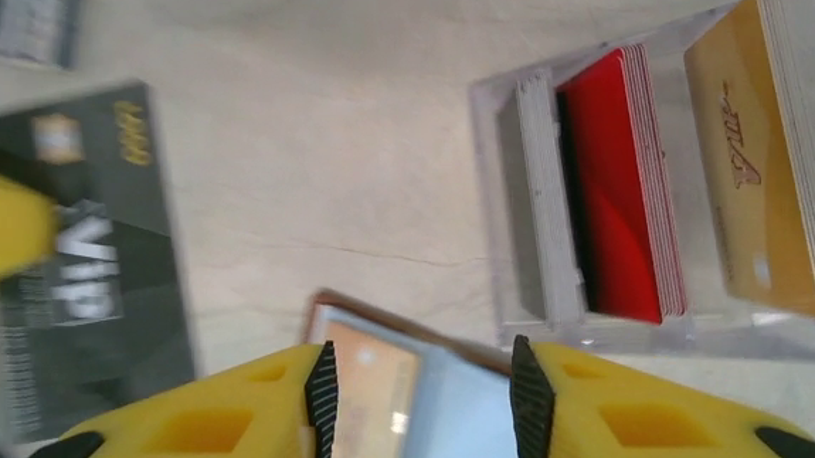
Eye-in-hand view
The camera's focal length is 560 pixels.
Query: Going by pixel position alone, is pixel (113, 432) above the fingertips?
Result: No
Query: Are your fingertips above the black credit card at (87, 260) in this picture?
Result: No
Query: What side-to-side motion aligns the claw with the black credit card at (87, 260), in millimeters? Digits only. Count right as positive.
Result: -85
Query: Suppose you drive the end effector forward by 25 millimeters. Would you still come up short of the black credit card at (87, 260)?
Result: Yes
